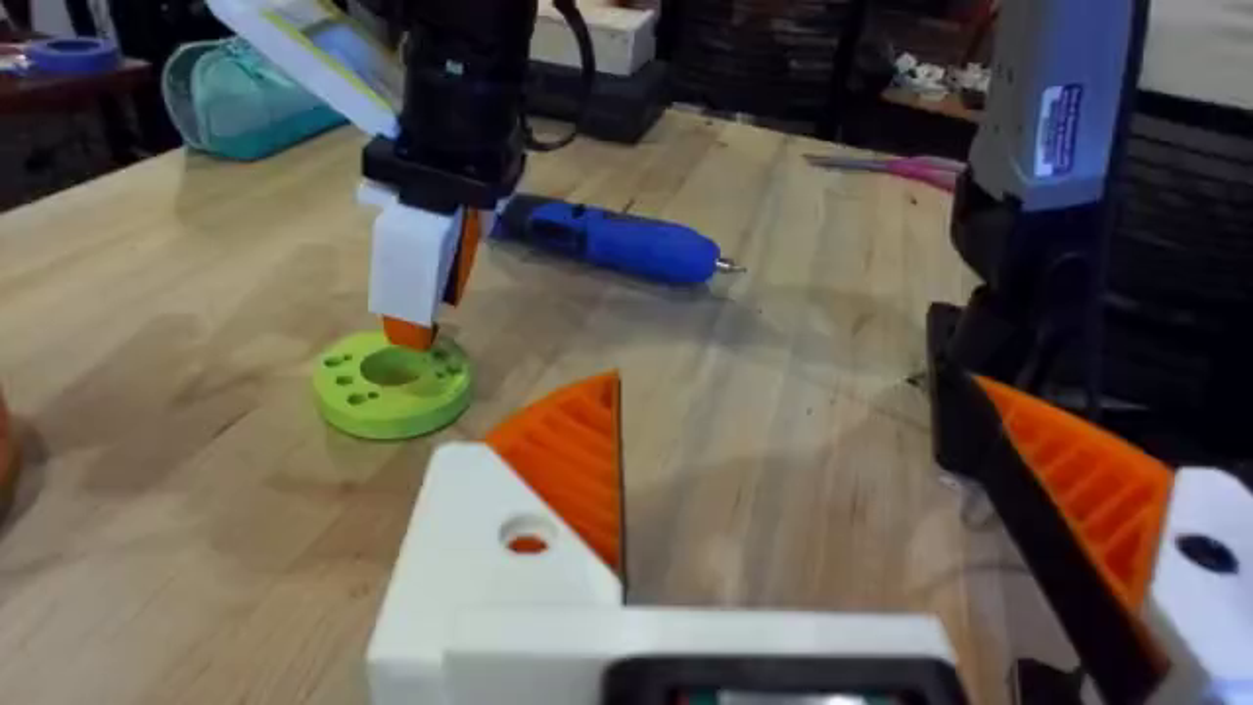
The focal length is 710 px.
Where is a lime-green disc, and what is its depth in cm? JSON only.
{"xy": [388, 388], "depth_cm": 40.1}
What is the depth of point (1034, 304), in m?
0.406
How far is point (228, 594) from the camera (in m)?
0.309
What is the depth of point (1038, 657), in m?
0.328
